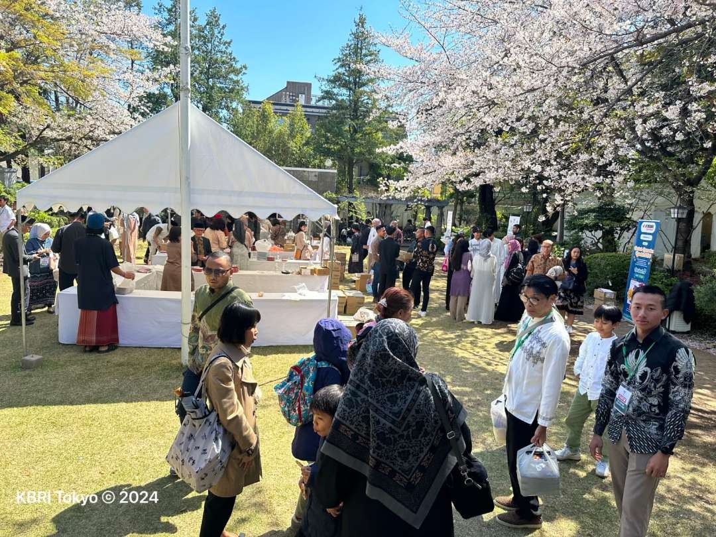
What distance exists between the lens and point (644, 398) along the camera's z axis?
2547mm

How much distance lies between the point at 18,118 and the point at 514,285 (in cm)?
1671

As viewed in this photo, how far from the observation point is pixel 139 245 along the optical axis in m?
18.3

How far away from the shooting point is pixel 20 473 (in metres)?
3.50

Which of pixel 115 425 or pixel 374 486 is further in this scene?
pixel 115 425

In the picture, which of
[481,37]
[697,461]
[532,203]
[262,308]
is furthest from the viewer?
[532,203]

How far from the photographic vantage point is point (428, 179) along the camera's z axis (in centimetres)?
1495

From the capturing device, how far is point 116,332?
6.37 metres

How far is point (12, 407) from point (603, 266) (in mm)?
13374

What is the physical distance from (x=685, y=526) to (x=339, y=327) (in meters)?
3.02

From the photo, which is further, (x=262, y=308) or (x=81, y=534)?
(x=262, y=308)

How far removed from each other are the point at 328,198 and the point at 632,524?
79.8ft

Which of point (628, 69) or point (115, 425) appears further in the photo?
point (628, 69)

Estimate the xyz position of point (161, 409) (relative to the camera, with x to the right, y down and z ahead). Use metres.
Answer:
(-2.00, 1.43, 4.73)

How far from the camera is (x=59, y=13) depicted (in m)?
13.6

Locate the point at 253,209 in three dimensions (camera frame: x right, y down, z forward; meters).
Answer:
(-1.32, -0.75, 5.88)

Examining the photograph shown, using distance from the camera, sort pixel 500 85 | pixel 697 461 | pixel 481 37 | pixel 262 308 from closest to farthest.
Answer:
pixel 697 461 → pixel 262 308 → pixel 500 85 → pixel 481 37

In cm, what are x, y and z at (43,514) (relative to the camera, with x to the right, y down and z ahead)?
(-208, 163, 309)

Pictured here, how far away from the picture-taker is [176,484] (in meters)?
3.49

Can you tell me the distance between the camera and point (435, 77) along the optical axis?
1061 cm

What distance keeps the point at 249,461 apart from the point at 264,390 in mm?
2868

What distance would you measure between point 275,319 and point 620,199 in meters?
15.7

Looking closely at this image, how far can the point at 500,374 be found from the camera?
6.48 meters
